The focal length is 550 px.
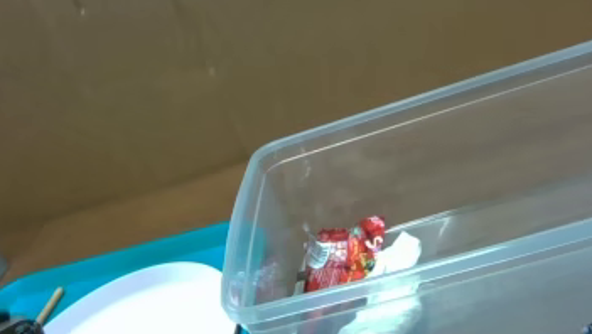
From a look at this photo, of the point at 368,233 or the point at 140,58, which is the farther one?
the point at 140,58

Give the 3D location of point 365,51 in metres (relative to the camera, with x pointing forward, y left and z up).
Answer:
(0.592, -0.076, 0.126)

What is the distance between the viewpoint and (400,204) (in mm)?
440

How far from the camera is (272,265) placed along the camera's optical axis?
352 millimetres

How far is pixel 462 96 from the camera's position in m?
0.399

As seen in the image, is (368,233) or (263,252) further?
(368,233)

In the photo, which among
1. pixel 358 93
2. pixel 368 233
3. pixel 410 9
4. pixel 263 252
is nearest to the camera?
pixel 263 252

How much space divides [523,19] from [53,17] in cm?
50.4

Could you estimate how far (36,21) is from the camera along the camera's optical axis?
1.952 ft

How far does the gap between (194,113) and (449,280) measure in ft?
1.464

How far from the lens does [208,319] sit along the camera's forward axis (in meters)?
0.407

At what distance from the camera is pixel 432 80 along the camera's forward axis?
60.2 cm

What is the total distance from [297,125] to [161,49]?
0.175m

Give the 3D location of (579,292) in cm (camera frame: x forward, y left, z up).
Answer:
(25.7, -13.5, -6.0)

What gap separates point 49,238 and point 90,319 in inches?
9.81

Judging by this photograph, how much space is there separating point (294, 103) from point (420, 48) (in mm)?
153

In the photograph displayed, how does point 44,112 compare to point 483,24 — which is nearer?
point 483,24

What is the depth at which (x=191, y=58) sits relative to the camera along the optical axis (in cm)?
60.6

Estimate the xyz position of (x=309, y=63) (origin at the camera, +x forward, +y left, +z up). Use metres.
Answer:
(0.601, -0.015, 0.115)

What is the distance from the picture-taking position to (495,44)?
581 millimetres

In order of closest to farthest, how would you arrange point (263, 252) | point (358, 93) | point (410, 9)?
point (263, 252)
point (410, 9)
point (358, 93)

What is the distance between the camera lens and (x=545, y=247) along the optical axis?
0.780 feet

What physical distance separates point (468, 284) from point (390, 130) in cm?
17.9
